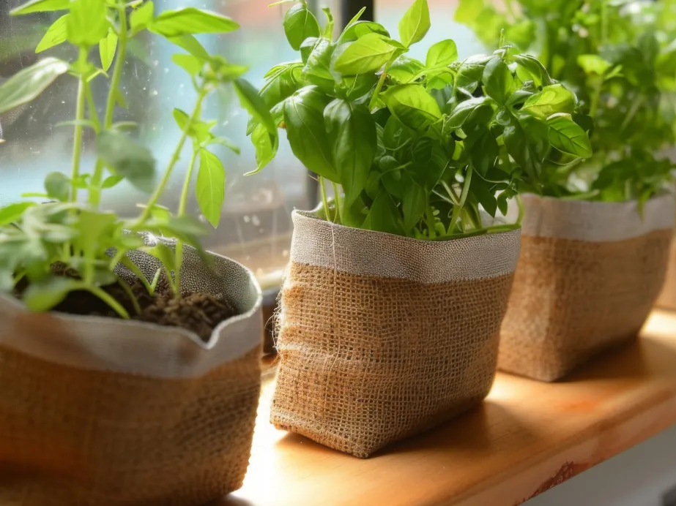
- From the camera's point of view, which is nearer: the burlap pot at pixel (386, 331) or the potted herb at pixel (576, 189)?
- Closer: the burlap pot
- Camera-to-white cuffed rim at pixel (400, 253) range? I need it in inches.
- Looks like 30.9 in.
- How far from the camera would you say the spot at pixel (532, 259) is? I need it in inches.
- The depth is 36.2 in.
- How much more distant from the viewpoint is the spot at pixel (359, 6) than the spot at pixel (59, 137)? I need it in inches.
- The spot at pixel (359, 6) is farther by 6.5 in.
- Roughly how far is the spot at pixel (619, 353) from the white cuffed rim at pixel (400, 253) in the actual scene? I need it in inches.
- approx 10.7 in
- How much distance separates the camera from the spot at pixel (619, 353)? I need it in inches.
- I'd estimate 39.4 in.
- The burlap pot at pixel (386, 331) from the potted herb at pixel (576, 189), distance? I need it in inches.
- 8.6 in or so.
